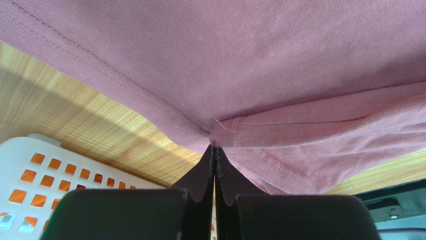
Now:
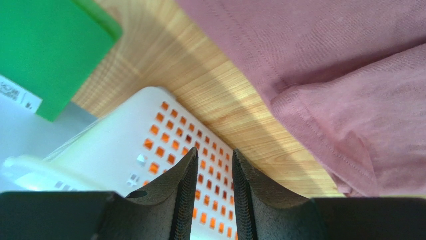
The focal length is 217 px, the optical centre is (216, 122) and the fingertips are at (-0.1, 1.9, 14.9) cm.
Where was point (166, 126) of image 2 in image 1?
[41, 184]
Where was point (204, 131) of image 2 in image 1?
[105, 173]
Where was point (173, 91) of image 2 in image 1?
[52, 136]
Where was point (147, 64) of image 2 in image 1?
[1, 111]
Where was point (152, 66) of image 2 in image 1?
[9, 112]
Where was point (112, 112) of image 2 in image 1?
out of view
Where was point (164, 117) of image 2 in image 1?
[37, 173]
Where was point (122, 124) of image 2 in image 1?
out of view
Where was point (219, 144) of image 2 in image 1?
[130, 181]
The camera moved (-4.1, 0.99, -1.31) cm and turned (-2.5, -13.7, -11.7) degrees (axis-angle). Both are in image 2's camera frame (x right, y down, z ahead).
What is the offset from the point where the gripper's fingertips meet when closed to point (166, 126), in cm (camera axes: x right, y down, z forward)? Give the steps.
In image 1: (41, 184)
Lens distortion: small
Corrected for the turn = (41, 184) rotated by (2.5, 13.7, 11.7) degrees = (108, 139)
Disparity in x = 108 - 166 = -58 px
Pixels from centre = 108 - 216 = -108 px
Depth = (focal length · move right - pixels from centre · move ahead) / disparity = (217 · (-4.1) - (-108) · (-1.31)) / (-58) = (-889.7 - 141.48) / (-58) = -1031.18 / (-58) = 17.8 cm
Right of the camera = (x - centre x) · depth / focal length = (166 - 216) · 17.8 / 217 = -4.1 cm
Down from the camera = (y - centre y) · depth / focal length = (126 - 122) · 17.8 / 217 = 0.3 cm
From the fingertips = (right, down, depth) - fingertips = (-4.1, 0.3, 17.8) - (-0.1, 1.9, 14.9) = (-4.0, -1.6, 2.9) cm
Would the fingertips close on that exact spot? no
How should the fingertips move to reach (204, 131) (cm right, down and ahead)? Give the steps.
In image 1: (105, 173)
Lens distortion: small
Corrected for the turn = (105, 173) rotated by (2.5, 13.7, 11.7) degrees = (158, 143)
Disparity in x = 158 - 204 = -46 px
Pixels from centre = 158 - 216 = -58 px
Depth = (focal length · move right - pixels from centre · move ahead) / disparity = (217 · (-4.1) - (-58) · (-1.31)) / (-46) = (-889.7 - 75.98) / (-46) = -965.68 / (-46) = 21.0 cm
Right of the camera = (x - centre x) · depth / focal length = (204 - 216) · 21.0 / 217 = -1.2 cm
Down from the camera = (y - centre y) · depth / focal length = (131 - 122) · 21.0 / 217 = 0.9 cm
From the fingertips = (right, down, depth) - fingertips = (-1.2, 0.9, 21.0) - (-0.1, 1.9, 14.9) = (-1.1, -1.0, 6.1) cm
Would the fingertips close on that exact spot? no
